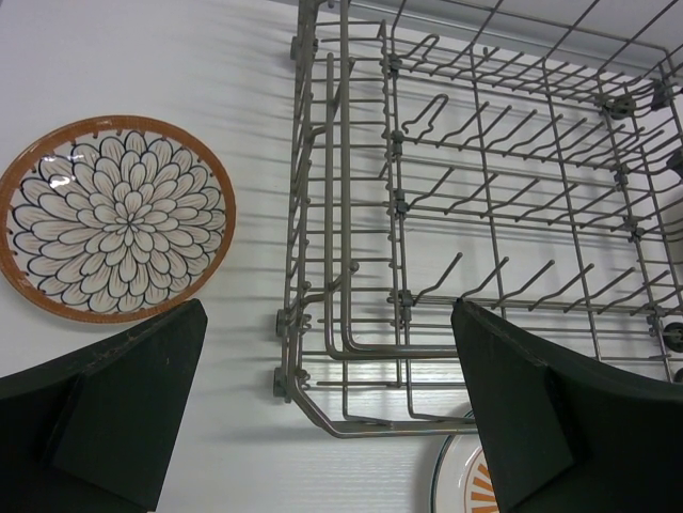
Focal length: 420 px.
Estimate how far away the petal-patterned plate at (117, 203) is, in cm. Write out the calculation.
Actual size ≈ 20.4 cm
Edges: (117, 115), (117, 322)
Size in the image = 322 − 115 = 207 px
Depth = focal length × actual size / size in the image = 420 × 20.4 / 207 = 41.4 cm
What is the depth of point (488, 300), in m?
0.451
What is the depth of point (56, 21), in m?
0.459
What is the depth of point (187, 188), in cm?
43.0
